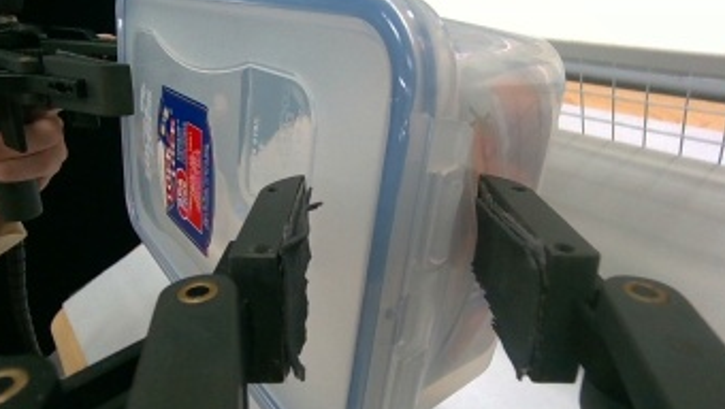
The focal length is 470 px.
Query: Tell me how far into the scene the container located at x=329, y=124 sits, measured from the camera.
Result: 4.1 inches
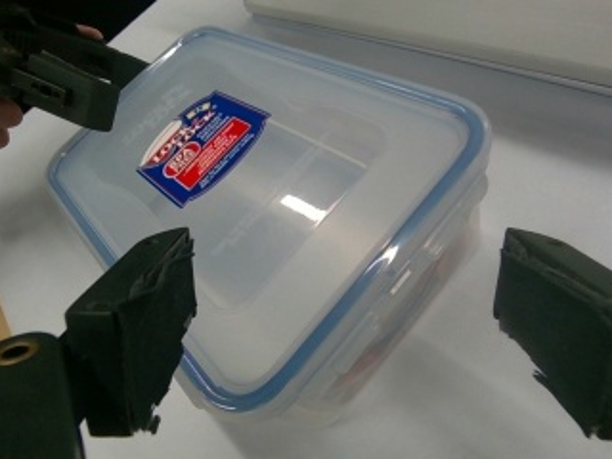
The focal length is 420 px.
Query: Tell me how far into the scene the container located at x=287, y=218 sits, measured from the camera.
Result: 6.1 inches
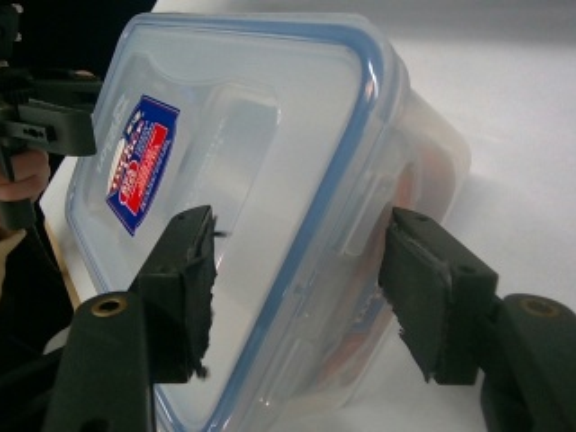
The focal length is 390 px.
Query: Tell me how far into the scene the point at x=389, y=400 sits, measured from the camera.
Result: 5.8 inches
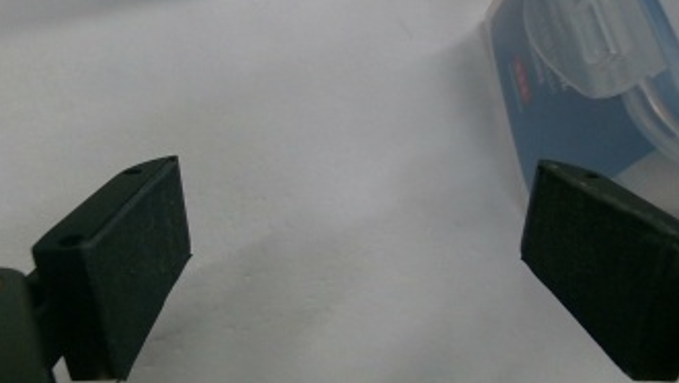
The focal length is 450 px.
Query: Tell me how far into the scene the point at x=655, y=300 sits, measured from the camera.
Result: 2.9 inches
